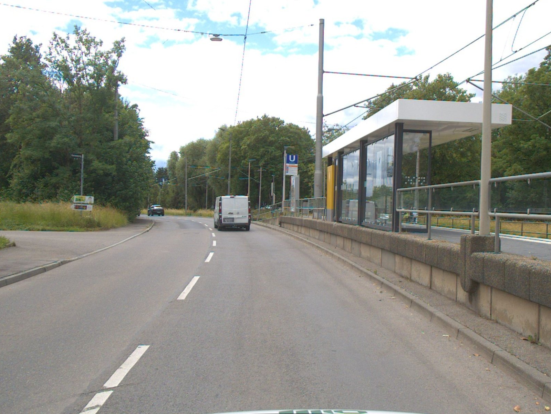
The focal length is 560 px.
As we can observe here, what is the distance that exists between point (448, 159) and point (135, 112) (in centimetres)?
2742

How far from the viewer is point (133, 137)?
135 ft

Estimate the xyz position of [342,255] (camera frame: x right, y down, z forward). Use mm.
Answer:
(1912, 1307, 15699)

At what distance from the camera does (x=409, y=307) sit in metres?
8.40

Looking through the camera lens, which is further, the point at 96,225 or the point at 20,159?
the point at 20,159

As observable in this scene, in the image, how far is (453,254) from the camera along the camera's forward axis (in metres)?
7.96

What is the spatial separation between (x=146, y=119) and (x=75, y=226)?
73.6ft

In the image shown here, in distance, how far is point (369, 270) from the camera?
39.7ft

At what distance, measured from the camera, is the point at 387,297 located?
30.6 feet

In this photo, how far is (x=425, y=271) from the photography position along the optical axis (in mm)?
9569

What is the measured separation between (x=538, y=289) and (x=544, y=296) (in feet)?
0.61

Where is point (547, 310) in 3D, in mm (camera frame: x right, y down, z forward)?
(2744, 996, 5525)

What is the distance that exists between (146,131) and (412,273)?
4163 cm

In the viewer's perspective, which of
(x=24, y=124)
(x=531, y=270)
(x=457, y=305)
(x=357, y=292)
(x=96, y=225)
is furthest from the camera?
(x=24, y=124)

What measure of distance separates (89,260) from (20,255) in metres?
1.87

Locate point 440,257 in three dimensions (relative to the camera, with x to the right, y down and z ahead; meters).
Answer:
(2.57, 0.76, 8.60)

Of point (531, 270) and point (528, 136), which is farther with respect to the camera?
point (528, 136)

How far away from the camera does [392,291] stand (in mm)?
9809

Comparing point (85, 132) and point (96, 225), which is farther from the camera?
point (85, 132)

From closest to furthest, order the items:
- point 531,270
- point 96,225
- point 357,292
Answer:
point 531,270 < point 357,292 < point 96,225

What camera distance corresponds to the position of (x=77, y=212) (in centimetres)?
2927

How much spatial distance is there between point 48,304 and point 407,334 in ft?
18.7

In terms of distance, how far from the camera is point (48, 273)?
12.6 metres
